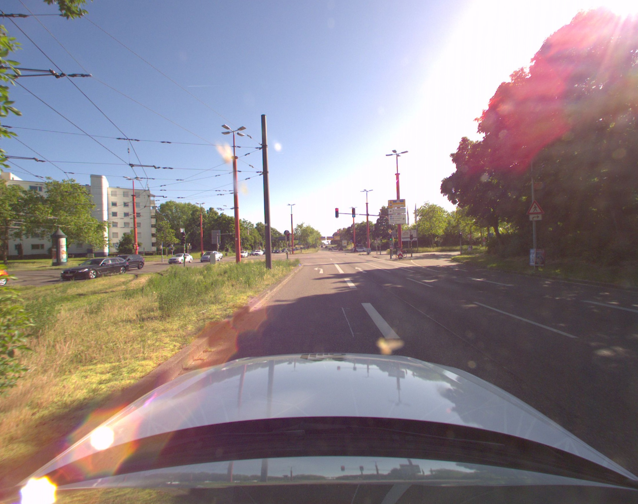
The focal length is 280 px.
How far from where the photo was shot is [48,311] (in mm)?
7215

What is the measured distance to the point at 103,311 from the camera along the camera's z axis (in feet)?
18.3

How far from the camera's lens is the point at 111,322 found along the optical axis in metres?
5.35

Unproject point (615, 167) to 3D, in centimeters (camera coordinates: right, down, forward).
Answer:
(1221, -342, 1137)

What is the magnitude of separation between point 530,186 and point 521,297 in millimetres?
11096

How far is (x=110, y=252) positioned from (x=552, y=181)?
9004 cm

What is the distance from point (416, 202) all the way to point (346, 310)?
55.5m

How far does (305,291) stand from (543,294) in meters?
7.45

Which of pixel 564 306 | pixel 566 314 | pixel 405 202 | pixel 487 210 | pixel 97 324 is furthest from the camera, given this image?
pixel 405 202

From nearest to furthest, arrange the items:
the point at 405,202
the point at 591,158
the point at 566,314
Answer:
the point at 566,314, the point at 591,158, the point at 405,202

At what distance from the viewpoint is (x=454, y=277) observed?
13321 mm

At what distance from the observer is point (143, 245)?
7789 centimetres

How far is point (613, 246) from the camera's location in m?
13.1

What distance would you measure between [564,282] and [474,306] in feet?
24.4

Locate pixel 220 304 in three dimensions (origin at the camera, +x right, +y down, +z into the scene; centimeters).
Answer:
(-246, 130, 696)

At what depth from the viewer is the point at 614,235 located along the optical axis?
45.0 feet

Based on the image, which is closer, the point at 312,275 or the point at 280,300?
the point at 280,300

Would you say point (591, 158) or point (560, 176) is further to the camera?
point (560, 176)

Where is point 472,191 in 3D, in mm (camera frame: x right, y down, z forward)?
(12030, -4682, 21663)

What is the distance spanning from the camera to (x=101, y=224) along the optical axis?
57219mm

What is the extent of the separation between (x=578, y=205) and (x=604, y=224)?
7.34 feet

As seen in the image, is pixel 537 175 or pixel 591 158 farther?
pixel 537 175

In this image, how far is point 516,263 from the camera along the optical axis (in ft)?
59.7
